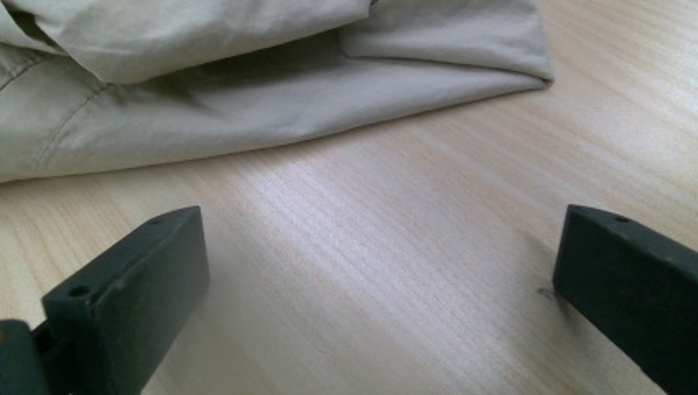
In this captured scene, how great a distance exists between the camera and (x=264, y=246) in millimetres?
129

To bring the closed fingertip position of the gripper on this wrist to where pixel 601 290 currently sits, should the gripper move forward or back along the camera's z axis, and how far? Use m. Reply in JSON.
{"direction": "back", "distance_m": 0.038}

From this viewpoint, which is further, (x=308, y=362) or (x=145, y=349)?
(x=308, y=362)

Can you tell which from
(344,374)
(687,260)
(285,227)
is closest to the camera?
(687,260)

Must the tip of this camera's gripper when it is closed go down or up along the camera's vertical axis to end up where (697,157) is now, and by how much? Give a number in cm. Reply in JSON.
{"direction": "up", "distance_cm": 2.1}

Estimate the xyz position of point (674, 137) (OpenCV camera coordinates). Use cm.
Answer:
(12.6, -2.3, 13.7)

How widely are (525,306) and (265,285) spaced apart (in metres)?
0.086

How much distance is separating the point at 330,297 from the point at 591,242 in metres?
0.077

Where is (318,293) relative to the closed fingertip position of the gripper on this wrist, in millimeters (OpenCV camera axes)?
(-19, 26, 8)

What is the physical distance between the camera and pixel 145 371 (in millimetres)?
70

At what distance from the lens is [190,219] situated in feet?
0.284

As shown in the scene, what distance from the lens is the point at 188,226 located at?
8.6 cm

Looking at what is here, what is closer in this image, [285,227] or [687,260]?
[687,260]

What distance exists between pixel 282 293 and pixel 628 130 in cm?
14.6

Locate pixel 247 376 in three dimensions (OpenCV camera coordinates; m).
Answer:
(-0.031, 0.056, 0.110)

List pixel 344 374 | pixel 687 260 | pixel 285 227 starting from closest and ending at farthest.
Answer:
pixel 687 260 → pixel 344 374 → pixel 285 227

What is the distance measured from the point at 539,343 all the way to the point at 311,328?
2.80 inches

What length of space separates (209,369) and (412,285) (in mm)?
70

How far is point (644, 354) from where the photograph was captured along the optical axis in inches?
2.61

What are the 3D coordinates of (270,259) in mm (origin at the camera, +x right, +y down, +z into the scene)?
(-27, 22, 126)

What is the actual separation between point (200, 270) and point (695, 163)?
0.572 feet

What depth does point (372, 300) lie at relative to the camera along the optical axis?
0.118 m

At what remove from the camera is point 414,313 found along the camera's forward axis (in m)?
0.116

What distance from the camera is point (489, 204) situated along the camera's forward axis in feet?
0.427

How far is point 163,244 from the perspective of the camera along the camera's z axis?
7.4cm

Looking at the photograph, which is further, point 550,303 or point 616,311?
point 550,303

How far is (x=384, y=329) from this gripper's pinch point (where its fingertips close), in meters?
0.036
